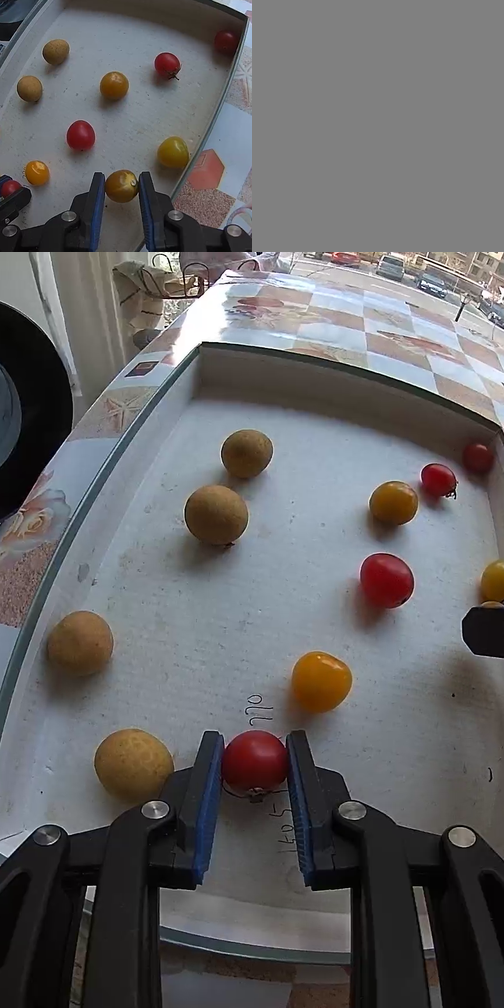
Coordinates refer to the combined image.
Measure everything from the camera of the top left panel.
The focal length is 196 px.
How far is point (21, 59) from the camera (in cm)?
19.9
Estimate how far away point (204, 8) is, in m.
0.130
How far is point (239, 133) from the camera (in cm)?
13.1
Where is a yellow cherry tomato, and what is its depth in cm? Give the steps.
Location: (121, 186)
Endpoints: (121, 169), (121, 203)
Size in pixels = 203 - 169 = 34 px
True size: about 2.1 cm
Depth = focal length * true size / size in pixels = 196 * 2.1 / 34 = 12.1 cm
